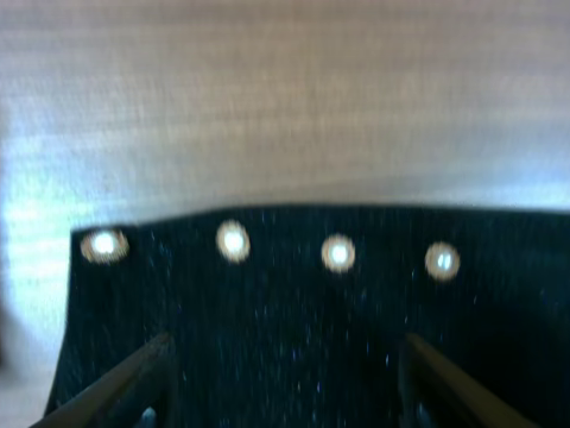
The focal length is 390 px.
Prompt: distance gripper fingertips→the black cloth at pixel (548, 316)?
Response: approx. 27.6 cm

